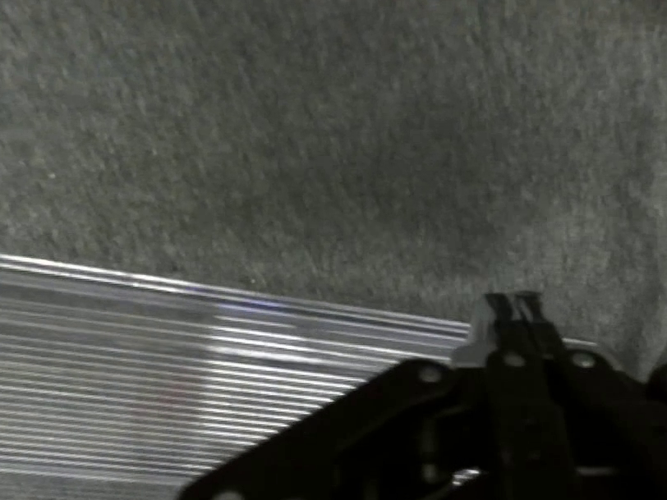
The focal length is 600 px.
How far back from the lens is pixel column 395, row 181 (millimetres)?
~178 mm
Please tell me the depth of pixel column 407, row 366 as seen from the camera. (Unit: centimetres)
~12.0 cm
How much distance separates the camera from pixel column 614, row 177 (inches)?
~7.0 in
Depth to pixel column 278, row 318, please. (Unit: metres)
~0.196 m
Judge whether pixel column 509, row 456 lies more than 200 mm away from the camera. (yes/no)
no
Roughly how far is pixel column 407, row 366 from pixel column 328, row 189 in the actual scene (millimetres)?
~74 mm
